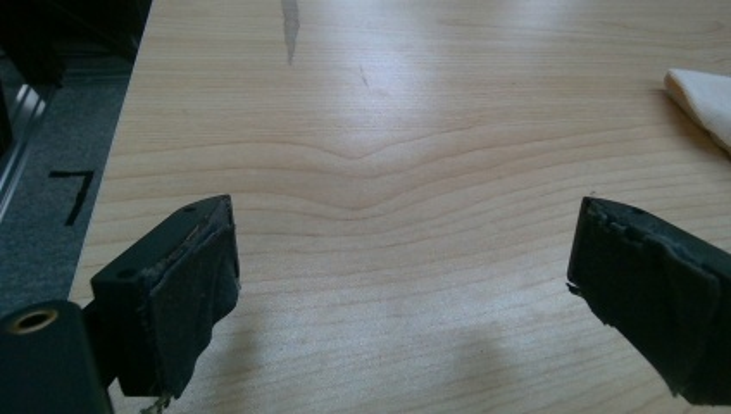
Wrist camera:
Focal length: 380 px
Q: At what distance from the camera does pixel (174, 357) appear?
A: 6.6 centimeters.
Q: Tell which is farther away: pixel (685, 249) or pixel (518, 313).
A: Pixel (518, 313).
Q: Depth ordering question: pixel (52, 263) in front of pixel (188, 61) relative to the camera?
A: No.
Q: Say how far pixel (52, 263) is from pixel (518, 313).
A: 99.7 centimeters.
